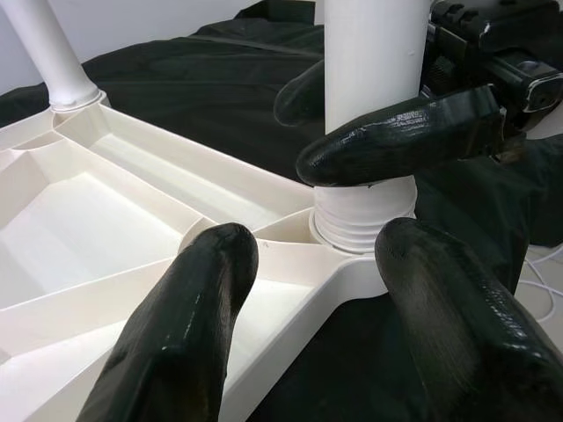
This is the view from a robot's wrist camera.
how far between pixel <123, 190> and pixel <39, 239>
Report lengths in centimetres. 6.3 cm
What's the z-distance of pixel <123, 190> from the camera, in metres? 0.263 m
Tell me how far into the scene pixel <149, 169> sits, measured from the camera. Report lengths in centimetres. 30.0 cm
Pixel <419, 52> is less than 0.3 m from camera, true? yes
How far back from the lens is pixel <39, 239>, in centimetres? 24.1 cm
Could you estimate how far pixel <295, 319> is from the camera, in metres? 0.144 m
